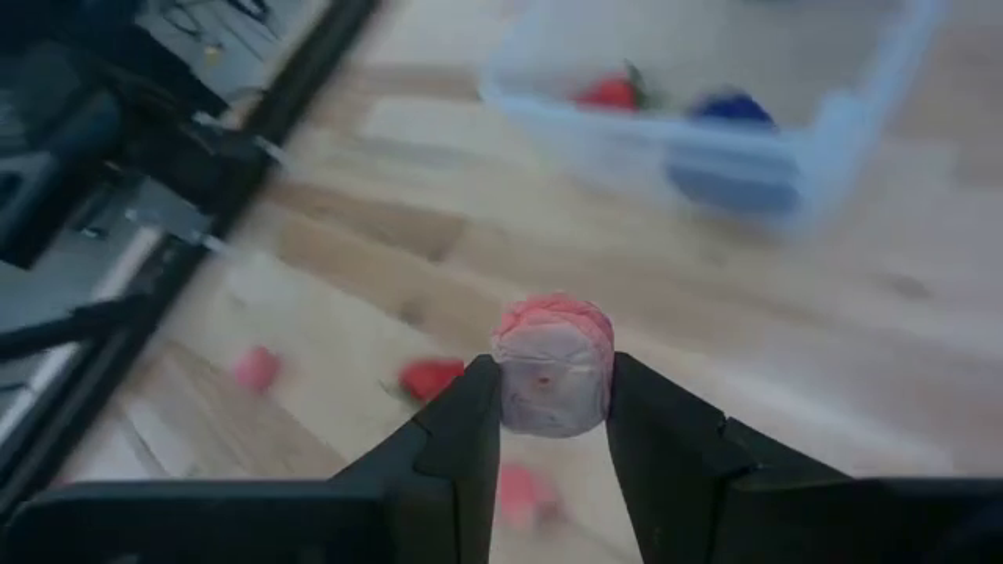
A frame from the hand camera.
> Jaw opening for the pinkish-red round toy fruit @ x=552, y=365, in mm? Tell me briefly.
The real-world width of the pinkish-red round toy fruit @ x=552, y=365 is close to 22 mm.
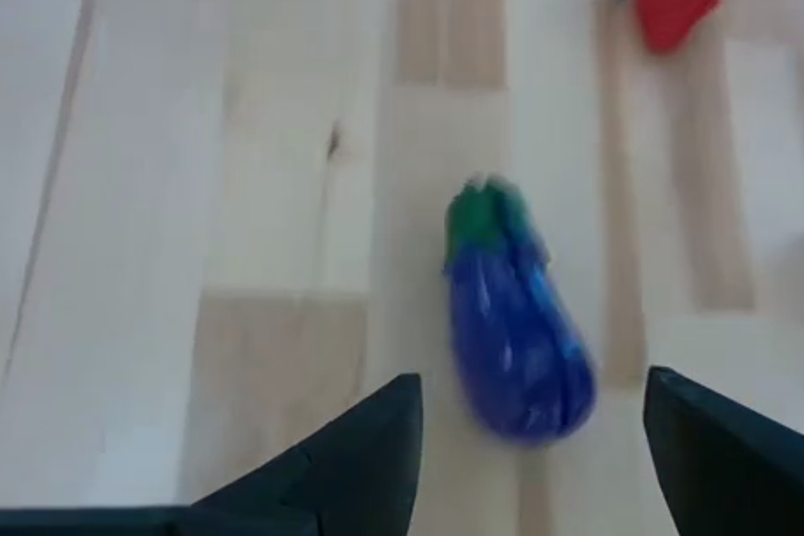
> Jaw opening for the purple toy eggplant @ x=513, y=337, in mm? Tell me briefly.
The real-world width of the purple toy eggplant @ x=513, y=337 is close to 30 mm.
